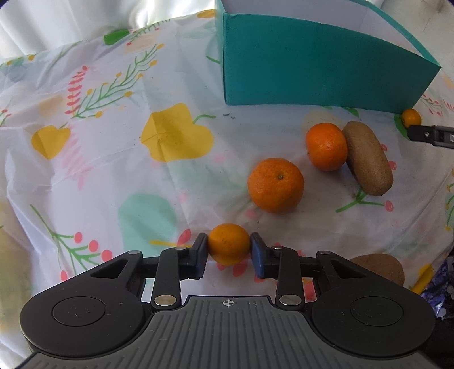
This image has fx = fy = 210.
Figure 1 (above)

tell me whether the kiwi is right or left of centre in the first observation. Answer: right
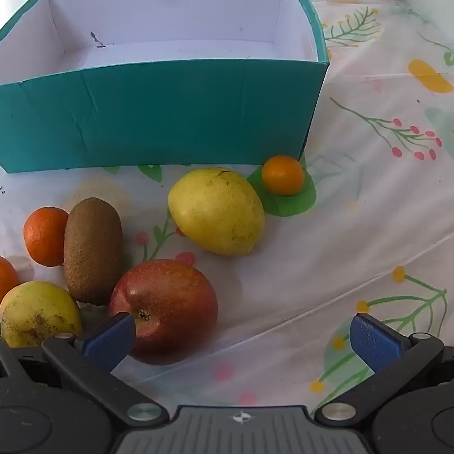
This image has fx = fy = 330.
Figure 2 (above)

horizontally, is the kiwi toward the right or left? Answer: left
